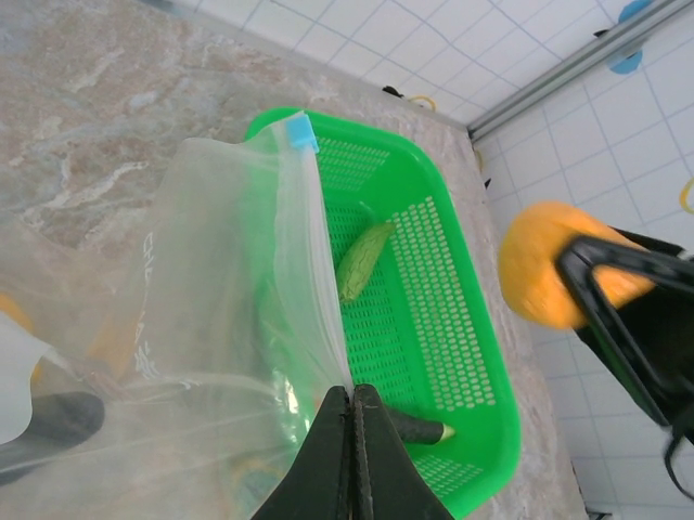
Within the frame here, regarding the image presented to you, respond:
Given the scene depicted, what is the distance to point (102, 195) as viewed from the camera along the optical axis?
348 mm

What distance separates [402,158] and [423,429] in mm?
296

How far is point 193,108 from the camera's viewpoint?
1.430 ft

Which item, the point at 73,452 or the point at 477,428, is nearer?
the point at 73,452

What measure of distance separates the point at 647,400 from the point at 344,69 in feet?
2.038

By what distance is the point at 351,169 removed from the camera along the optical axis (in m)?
0.485

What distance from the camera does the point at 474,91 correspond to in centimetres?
77.8

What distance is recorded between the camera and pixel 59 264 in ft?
1.021

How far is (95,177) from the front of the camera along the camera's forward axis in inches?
13.78

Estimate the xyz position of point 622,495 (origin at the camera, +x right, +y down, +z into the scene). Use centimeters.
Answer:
(44.5, 37.5, 67.4)

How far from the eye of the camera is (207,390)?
34.2cm

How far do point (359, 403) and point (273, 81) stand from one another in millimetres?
519

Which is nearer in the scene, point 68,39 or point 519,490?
point 68,39

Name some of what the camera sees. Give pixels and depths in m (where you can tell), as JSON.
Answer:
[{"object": "cucumber", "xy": [364, 260], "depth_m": 0.467}, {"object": "zipper", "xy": [317, 256], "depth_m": 0.135}, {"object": "blue slider", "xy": [301, 133], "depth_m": 0.153}, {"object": "clear zip-top bag", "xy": [217, 282]}]

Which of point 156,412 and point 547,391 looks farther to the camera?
point 547,391

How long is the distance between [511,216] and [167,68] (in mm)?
659

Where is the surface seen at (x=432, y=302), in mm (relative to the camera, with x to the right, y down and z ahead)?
(101, 48, 498)

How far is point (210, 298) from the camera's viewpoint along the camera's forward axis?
1.186 feet
